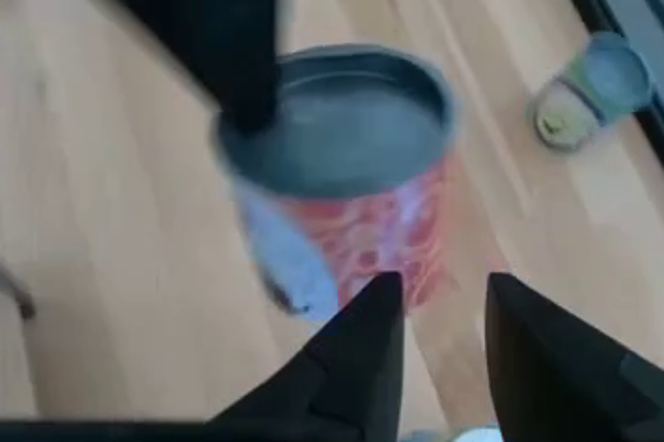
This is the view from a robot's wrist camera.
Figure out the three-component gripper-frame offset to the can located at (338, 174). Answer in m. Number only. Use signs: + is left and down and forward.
0.023, -0.006, 0.061
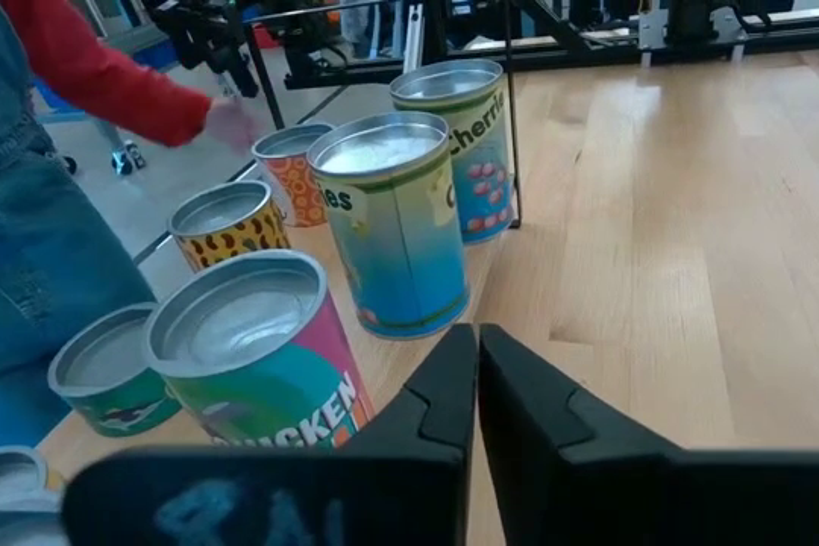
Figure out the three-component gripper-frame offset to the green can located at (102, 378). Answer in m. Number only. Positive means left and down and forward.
0.173, 0.080, 0.112
